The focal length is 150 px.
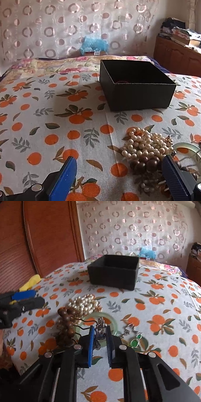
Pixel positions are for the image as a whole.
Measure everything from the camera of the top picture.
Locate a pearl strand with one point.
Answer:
(145,143)

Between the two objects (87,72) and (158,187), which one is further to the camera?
(87,72)

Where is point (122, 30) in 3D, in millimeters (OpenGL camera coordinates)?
(287, 1042, -1981)

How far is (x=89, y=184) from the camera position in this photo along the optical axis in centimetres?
15.1

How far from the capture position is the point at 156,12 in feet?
6.132

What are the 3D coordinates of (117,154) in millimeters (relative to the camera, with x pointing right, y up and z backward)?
(22, -73, -189)

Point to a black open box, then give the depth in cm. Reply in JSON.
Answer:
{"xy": [137, 87], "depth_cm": 24.3}

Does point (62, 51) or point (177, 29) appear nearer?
point (177, 29)

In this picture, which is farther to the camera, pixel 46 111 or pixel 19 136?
pixel 46 111

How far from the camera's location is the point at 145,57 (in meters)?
1.519

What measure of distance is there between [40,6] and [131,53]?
5.032ft

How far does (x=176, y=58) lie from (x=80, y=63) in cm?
127.9

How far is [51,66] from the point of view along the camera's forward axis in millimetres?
1261

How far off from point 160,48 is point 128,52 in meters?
0.512

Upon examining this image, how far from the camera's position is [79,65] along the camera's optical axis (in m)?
1.272

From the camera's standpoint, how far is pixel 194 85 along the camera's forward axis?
40.1cm

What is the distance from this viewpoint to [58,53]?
1995 mm

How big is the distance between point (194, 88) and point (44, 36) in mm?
1988

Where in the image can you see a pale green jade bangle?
[193, 148]

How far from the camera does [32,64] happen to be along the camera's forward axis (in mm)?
1233
